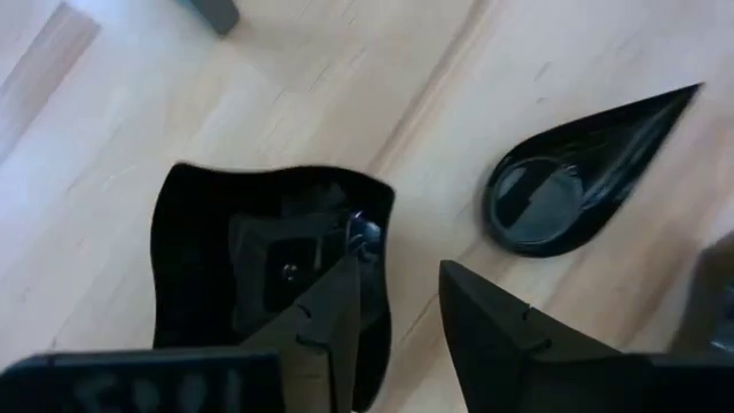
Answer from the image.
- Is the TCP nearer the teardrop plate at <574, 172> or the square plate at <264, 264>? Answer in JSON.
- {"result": "square plate"}
